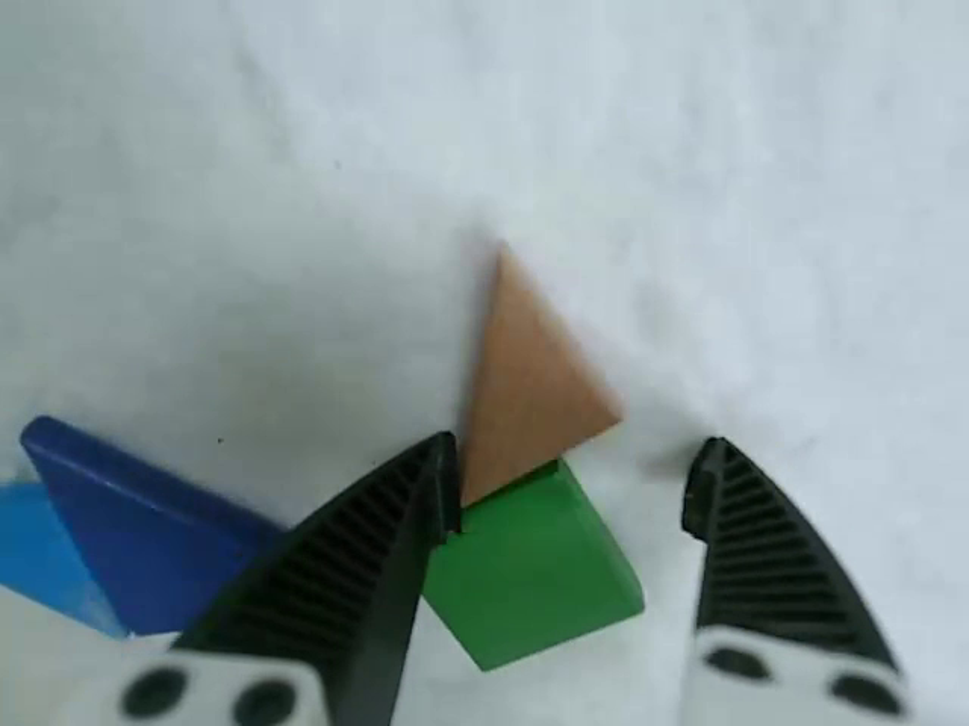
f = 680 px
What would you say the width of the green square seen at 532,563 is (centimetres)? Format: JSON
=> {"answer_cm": 3.6}
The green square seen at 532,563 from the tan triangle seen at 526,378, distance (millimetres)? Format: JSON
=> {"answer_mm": 36}
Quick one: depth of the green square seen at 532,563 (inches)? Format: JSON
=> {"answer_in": 4.9}
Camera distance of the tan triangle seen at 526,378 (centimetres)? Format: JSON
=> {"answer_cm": 11.2}
